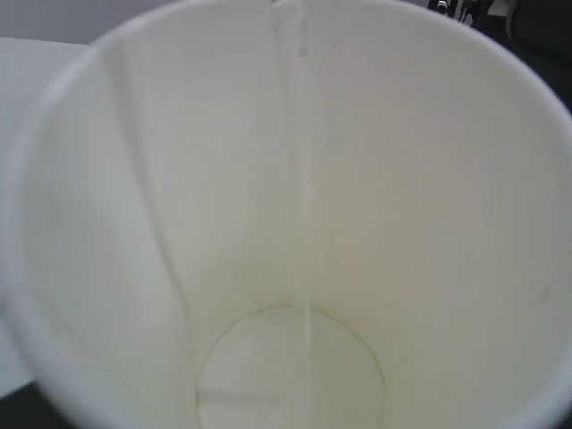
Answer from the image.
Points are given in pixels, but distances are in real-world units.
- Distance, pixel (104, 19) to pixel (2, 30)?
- 12.6cm
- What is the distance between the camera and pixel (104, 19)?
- 58.9cm
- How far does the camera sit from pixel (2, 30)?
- 56.6cm
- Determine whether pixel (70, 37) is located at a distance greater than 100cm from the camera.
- No
